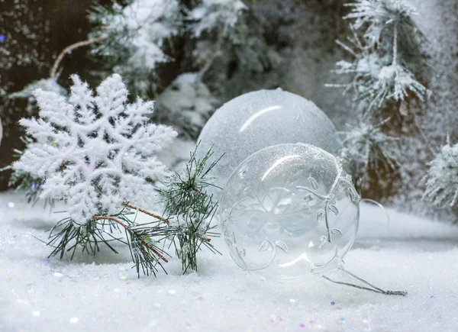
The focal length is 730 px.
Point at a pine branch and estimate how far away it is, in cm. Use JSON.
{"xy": [191, 210], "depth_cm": 45.4}
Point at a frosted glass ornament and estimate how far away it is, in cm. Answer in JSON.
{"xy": [262, 128], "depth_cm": 52.2}
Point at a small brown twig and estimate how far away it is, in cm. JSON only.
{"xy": [129, 230], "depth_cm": 44.3}
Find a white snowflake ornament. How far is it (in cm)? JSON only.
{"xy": [95, 149], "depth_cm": 44.7}
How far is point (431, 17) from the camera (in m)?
0.623
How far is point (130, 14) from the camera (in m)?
0.652
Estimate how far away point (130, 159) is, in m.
0.451
